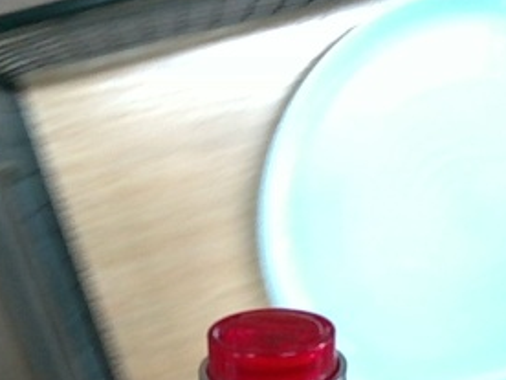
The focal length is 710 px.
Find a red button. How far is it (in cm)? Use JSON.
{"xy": [270, 353], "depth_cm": 13.6}
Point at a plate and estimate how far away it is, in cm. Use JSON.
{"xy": [468, 184], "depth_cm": 31.5}
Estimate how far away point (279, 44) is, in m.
0.288
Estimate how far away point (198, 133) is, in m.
0.286
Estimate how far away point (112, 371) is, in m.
0.293
